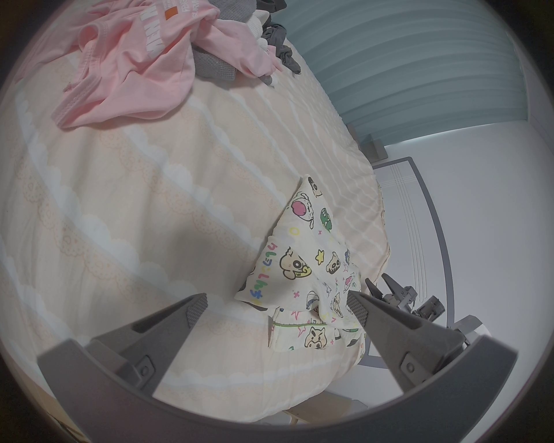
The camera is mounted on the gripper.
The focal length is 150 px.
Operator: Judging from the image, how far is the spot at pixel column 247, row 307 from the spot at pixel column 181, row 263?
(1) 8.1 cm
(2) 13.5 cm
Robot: (1) 8.1 cm
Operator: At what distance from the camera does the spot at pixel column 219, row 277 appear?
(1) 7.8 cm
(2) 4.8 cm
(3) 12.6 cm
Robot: (3) 12.6 cm
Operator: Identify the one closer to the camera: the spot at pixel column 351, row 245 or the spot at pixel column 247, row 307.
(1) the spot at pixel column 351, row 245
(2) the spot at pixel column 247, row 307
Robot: (2) the spot at pixel column 247, row 307
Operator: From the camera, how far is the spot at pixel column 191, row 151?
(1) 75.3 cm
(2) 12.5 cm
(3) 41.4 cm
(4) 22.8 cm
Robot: (2) 12.5 cm
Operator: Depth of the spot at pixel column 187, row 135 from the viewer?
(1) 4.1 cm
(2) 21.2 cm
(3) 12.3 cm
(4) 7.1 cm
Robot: (3) 12.3 cm
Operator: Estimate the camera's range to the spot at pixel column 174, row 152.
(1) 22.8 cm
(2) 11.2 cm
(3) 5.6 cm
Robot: (2) 11.2 cm
